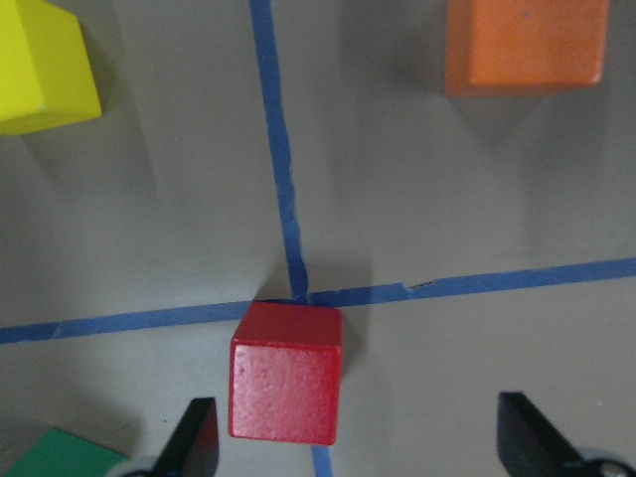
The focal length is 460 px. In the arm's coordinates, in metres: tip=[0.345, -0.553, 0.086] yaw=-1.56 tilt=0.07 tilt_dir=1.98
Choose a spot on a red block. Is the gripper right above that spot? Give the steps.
Red block: pixel (285, 353)
Going straight down, the gripper lands at: (352, 323)
Gap right in the image ≈ -0.029 m
Gap up in the image ≈ 0.002 m
Image right, in the arm's axes = (cos(yaw), sin(yaw)) = (cos(-1.56), sin(-1.56)) = (0.011, -1.000)
Image up, in the arm's axes = (-sin(yaw), cos(yaw)) = (1.000, 0.011)
Move = gap right × image right + gap up × image up = -0.029 × (0.011, -1.000) + 0.002 × (1.000, 0.011) = (0.002, 0.029) m
Target = tip + move = (0.345, -0.553) + (0.002, 0.029) = (0.347, -0.524) m
Length of the move = √(0.002² + 0.029²) = 0.029 m
Lined up (within 0.02 m)? 0.029 ≥ 0.02, so no
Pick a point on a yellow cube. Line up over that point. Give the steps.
Yellow cube: pixel (47, 84)
Going straight down, the gripper lands at: (352, 323)
Gap right in the image ≈ -0.123 m
Gap up in the image ≈ 0.119 m
Image right, in the arm's axes = (cos(yaw), sin(yaw)) = (cos(-1.56), sin(-1.56)) = (0.011, -1.000)
Image up, in the arm's axes = (-sin(yaw), cos(yaw)) = (1.000, 0.011)
Move = gap right × image right + gap up × image up = -0.123 × (0.011, -1.000) + 0.119 × (1.000, 0.011) = (0.118, 0.124) m
Target = tip + move = (0.345, -0.553) + (0.118, 0.124) = (0.463, -0.429) m
Length of the move = √(0.118² + 0.124²) = 0.171 m
Lined up to begin with (within 0.02 m)? 0.171 ≥ 0.02, so no
